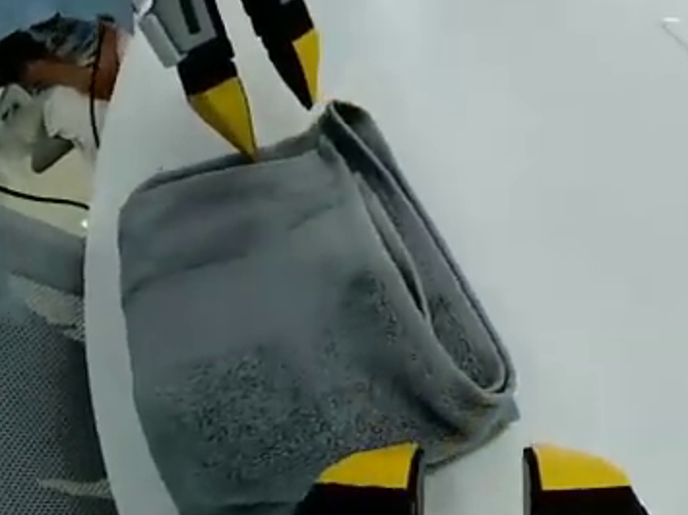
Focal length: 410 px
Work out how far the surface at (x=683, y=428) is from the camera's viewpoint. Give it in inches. About 5.4in
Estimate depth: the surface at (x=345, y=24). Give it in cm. About 32.3cm
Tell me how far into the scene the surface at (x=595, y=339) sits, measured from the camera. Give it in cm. About 17.0cm
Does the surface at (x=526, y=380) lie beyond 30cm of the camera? No
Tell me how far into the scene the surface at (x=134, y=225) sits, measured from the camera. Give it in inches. About 8.2in
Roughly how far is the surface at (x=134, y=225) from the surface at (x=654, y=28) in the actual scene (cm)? About 45.3cm
